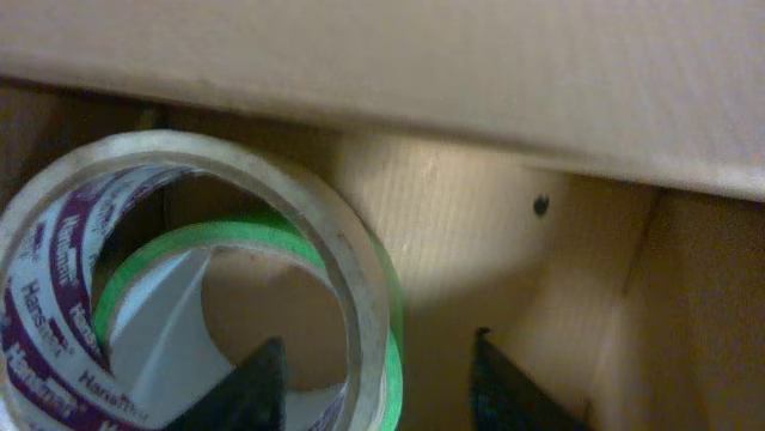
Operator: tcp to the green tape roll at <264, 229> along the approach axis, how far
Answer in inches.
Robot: 1.1 inches.
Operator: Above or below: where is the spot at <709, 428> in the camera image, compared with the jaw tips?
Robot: The spot at <709, 428> appears below the jaw tips in the camera image.
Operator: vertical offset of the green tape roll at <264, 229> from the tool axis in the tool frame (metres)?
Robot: The up/down move of the end effector in its own frame that lines it up with the green tape roll at <264, 229> is 0.021 metres up.
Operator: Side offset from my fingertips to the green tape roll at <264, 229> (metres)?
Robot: 0.033 metres to the left to line up with the green tape roll at <264, 229>.
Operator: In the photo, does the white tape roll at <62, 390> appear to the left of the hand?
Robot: Yes.
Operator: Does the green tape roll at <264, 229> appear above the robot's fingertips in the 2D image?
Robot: Yes.
